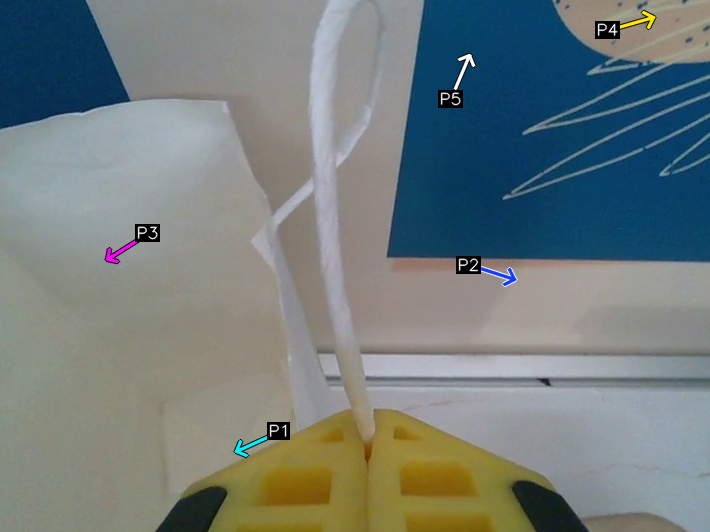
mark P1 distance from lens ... 338 mm
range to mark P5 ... 182 mm
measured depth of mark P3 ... 256 mm
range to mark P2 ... 325 mm
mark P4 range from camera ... 169 mm
